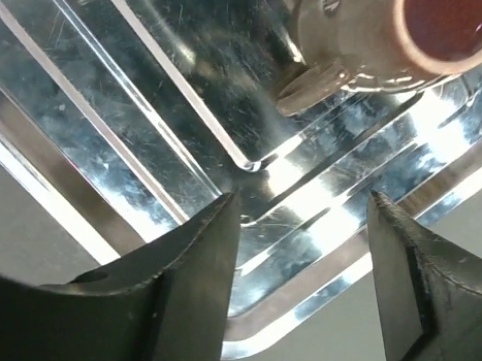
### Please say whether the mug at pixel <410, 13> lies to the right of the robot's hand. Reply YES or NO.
YES

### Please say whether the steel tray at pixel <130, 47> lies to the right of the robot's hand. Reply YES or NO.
NO

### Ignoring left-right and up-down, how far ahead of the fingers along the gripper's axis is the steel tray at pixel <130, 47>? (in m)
About 0.078 m.

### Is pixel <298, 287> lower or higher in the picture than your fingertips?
Pixel <298, 287> is lower in the picture.

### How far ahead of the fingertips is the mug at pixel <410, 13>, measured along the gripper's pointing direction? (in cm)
About 3.4 cm, forward only.

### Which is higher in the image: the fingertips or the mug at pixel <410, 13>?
The mug at pixel <410, 13> is higher in the image.

